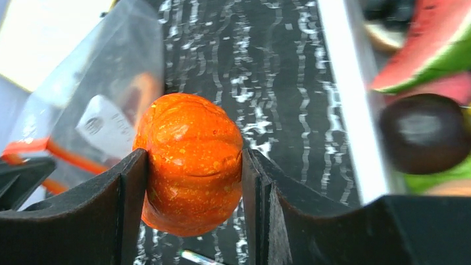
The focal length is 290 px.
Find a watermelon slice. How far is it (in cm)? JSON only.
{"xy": [448, 35], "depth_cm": 20.2}
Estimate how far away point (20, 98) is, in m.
0.713
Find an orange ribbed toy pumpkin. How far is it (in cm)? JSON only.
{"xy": [189, 136], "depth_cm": 13.4}
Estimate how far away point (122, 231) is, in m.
0.090
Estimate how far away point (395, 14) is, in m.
0.251
